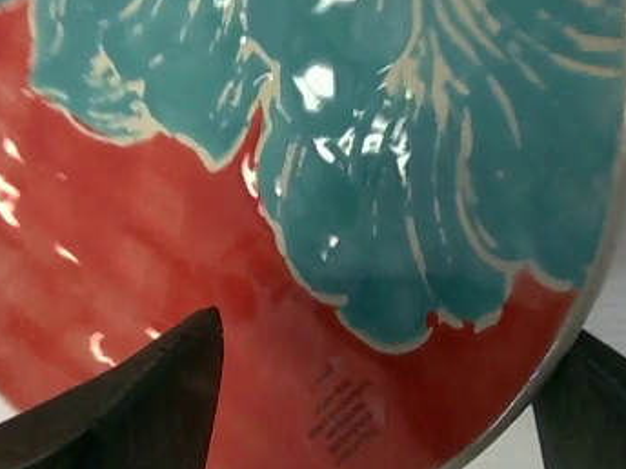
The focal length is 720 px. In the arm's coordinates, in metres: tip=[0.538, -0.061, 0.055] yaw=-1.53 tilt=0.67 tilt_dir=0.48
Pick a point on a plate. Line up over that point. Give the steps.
Plate: at (270, 48)
Going straight down, the gripper lands at: (378, 317)
Offset right in the image ≈ -0.028 m
Offset up in the image ≈ 0.056 m
Image right, in the arm's axes = (cos(yaw), sin(yaw)) = (cos(-1.53), sin(-1.53)) = (0.041, -0.999)
Image up, in the arm's axes = (-sin(yaw), cos(yaw)) = (0.999, 0.041)
Move = offset right × image right + offset up × image up = -0.028 × (0.041, -0.999) + 0.056 × (0.999, 0.041) = (0.055, 0.030) m
Target = tip + move = (0.538, -0.061) + (0.055, 0.030) = (0.593, -0.031) m
Length of the move = √(0.055² + 0.030²) = 0.063 m
Lined up to begin with (within 0.02 m)? 0.063 ≥ 0.02, so no
